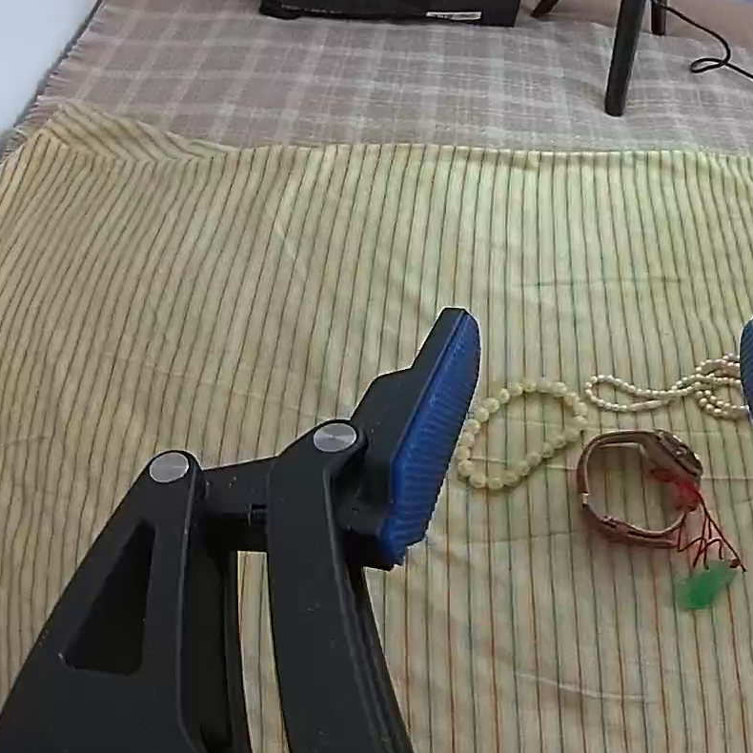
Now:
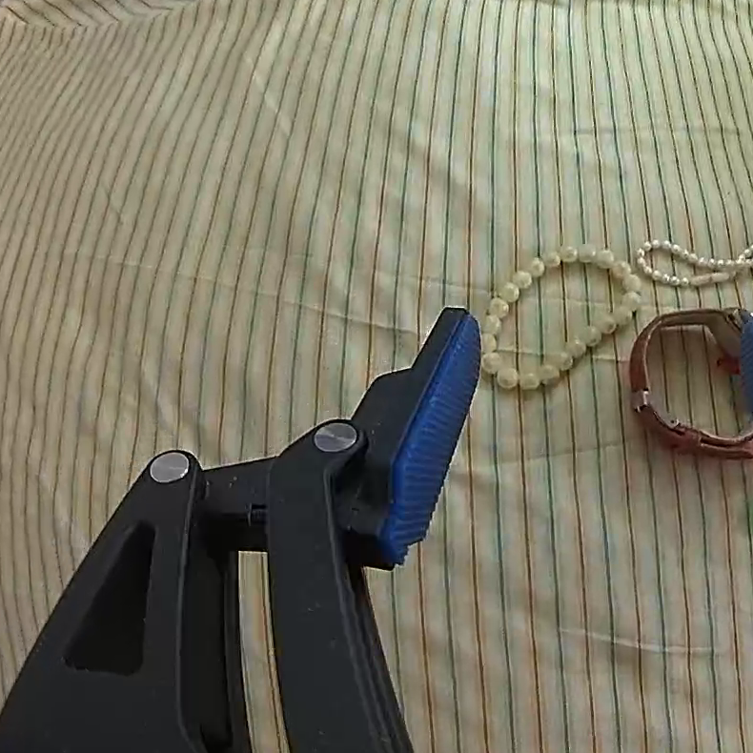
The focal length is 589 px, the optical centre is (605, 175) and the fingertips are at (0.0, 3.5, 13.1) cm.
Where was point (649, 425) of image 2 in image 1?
[589, 520]
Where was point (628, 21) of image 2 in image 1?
[589, 182]
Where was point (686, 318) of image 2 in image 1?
[624, 437]
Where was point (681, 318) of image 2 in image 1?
[619, 437]
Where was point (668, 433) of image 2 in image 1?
[604, 526]
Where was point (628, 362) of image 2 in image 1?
[575, 470]
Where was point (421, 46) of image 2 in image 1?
[413, 206]
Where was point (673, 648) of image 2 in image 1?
[609, 695]
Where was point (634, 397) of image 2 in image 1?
[579, 498]
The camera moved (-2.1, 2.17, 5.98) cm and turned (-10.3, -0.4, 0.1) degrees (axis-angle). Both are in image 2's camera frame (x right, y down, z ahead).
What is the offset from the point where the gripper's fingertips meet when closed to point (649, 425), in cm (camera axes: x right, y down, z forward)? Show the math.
In image 1: (589, 520)
Lens distortion: too large to triangulate
Estimated depth: about 19.5 cm
Right of the camera: about 1.5 cm
Down from the camera: about 8.9 cm
From the fingertips = (right, down, depth) - fingertips = (1.5, 8.9, 19.5) - (0.0, 3.5, 13.1) = (1.5, 5.4, 6.4) cm
Would the fingertips close on that exact spot? no
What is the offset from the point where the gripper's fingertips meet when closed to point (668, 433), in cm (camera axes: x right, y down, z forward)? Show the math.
In image 1: (604, 526)
Lens distortion: too large to triangulate
Estimated depth: about 19.0 cm
Right of the camera: about 2.2 cm
Down from the camera: about 9.0 cm
From the fingertips = (right, down, depth) - fingertips = (2.2, 9.0, 19.0) - (0.0, 3.5, 13.1) = (2.2, 5.5, 5.9) cm
Would the fingertips close on that exact spot? no
